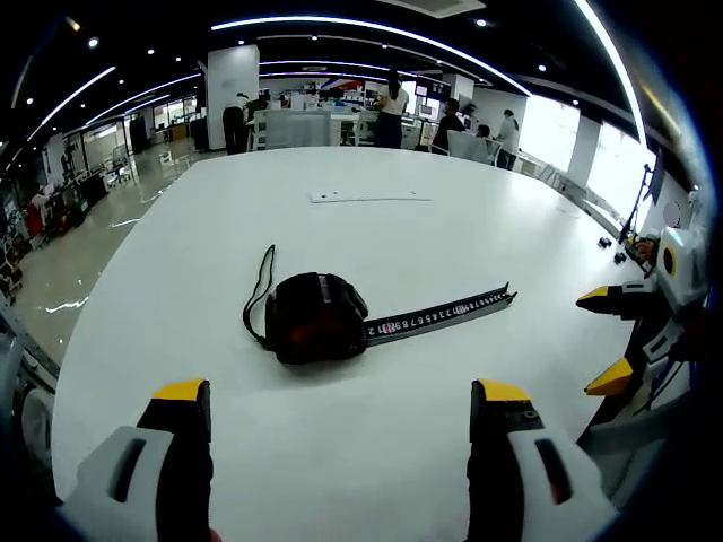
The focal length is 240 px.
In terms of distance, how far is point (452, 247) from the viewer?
397 mm

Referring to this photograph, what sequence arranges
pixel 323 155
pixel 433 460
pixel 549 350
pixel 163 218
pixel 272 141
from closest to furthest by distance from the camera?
pixel 433 460, pixel 549 350, pixel 163 218, pixel 323 155, pixel 272 141

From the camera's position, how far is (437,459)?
0.151 m

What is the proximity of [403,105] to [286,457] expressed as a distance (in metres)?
3.549

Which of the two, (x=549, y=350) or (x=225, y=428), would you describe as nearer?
(x=225, y=428)

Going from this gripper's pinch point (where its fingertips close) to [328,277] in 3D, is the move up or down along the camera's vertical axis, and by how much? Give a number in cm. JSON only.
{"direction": "up", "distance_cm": 5.8}

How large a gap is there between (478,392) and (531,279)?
384mm

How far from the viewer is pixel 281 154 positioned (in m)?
0.828

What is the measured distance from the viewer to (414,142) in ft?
10.731

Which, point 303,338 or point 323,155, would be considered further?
point 323,155

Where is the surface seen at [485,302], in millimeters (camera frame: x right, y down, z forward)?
(178, 33, 283)

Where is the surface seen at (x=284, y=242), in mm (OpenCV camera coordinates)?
(-108, -55, 366)

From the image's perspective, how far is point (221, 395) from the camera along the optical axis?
179 millimetres

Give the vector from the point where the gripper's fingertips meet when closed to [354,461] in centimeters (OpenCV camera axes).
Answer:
(-0.2, 9.1, 3.6)

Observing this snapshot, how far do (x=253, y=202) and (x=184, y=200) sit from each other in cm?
22.4

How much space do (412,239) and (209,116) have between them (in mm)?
5725

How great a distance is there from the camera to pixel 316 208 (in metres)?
0.464

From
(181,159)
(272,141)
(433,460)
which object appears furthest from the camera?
(181,159)

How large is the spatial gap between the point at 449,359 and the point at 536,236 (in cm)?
52.4

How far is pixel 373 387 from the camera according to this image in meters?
0.205

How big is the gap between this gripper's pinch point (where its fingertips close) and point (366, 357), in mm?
116

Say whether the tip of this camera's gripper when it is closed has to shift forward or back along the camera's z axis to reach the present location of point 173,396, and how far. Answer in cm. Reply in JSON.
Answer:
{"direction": "back", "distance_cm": 4.8}

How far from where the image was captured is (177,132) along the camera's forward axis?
395.5 centimetres

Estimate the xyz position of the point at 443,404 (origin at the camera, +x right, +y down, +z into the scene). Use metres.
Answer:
(0.087, 0.122, 0.192)

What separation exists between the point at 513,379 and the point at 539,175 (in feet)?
18.810

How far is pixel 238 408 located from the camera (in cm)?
17.3

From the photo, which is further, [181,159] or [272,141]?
[181,159]
